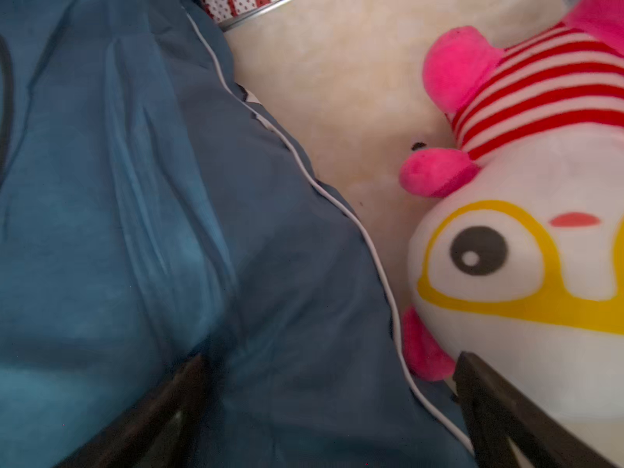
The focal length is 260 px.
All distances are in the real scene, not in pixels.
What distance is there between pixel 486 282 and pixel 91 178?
15.9 cm

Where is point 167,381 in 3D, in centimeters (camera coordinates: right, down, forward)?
(-4.4, 4.2, 8.2)

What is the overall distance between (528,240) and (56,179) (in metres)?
0.179

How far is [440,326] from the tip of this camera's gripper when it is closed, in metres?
0.063

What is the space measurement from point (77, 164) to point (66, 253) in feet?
0.108

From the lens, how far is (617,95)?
0.102m

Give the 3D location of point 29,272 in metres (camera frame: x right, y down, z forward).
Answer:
(-0.095, 0.012, 0.092)

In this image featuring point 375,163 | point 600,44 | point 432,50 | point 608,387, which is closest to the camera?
point 608,387

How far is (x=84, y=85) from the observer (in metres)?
0.120

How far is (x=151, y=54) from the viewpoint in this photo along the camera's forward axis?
0.433ft

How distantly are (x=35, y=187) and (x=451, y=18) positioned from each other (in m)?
0.295

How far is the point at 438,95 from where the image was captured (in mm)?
153

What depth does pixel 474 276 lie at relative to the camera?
0.348 feet

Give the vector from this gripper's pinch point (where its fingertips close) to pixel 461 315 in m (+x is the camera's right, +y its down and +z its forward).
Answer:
(0.060, -0.017, 0.015)

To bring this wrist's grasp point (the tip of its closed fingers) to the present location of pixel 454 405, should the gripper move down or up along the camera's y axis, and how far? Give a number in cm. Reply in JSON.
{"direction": "down", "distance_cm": 3.7}

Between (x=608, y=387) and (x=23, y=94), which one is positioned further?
(x=23, y=94)

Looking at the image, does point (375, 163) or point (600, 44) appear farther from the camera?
point (375, 163)

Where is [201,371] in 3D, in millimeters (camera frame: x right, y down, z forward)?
(-41, 47, 99)

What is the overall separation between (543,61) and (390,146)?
3.91 inches

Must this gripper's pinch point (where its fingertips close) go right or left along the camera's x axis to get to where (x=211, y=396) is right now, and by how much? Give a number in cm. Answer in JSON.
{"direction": "left", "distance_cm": 4.2}

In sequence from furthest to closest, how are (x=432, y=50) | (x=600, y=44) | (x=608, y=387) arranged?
(x=432, y=50) > (x=600, y=44) > (x=608, y=387)

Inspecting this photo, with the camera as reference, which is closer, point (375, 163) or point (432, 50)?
point (432, 50)

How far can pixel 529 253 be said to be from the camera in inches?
3.71

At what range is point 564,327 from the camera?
8.7cm

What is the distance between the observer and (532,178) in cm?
10.2

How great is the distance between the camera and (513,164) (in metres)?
0.110

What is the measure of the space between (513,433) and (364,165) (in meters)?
0.174
